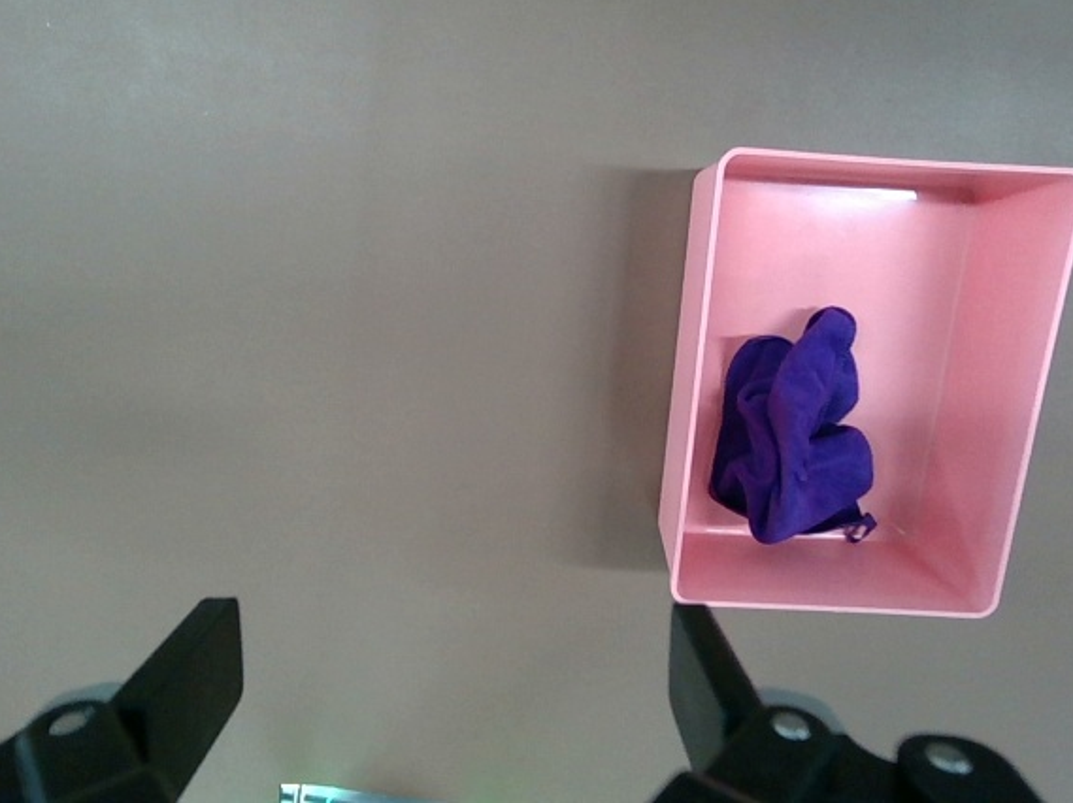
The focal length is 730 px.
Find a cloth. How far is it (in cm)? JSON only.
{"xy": [791, 468], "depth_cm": 52.8}
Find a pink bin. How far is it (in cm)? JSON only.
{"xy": [945, 255], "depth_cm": 57.3}
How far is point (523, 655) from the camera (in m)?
0.65
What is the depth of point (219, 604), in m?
0.14
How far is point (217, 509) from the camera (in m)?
0.62
